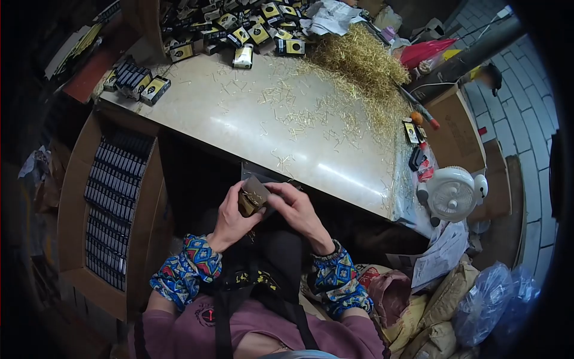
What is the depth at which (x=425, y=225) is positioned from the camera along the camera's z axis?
525 millimetres

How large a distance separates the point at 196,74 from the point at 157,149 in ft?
0.75

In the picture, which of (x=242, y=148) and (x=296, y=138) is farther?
(x=296, y=138)

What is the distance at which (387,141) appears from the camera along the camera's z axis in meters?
0.54

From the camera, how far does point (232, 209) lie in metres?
0.34

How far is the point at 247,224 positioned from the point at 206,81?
1.224 ft

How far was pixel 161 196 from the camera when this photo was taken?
1.656ft

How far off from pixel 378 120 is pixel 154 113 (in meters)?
0.68

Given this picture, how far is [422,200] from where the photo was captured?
1.812ft

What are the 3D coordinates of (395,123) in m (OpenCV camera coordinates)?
(0.424, -0.199, 0.580)

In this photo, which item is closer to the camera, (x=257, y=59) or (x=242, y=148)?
(x=242, y=148)

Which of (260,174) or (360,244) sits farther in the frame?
(360,244)

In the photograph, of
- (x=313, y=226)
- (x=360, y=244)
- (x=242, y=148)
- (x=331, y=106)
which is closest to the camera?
(x=313, y=226)

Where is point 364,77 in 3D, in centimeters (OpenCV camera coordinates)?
(27.8, -33.9, 52.3)

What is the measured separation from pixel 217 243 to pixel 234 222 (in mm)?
58

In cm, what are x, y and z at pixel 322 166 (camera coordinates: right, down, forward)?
(9.6, -2.3, 44.9)

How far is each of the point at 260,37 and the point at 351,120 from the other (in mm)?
375

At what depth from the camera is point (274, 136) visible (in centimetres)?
42.8

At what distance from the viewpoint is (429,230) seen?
532 mm

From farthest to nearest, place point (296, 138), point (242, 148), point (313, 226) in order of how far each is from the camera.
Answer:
point (296, 138) → point (242, 148) → point (313, 226)

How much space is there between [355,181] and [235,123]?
34.0cm

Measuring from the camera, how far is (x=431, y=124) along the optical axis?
38.6 centimetres

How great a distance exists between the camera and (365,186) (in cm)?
47.8
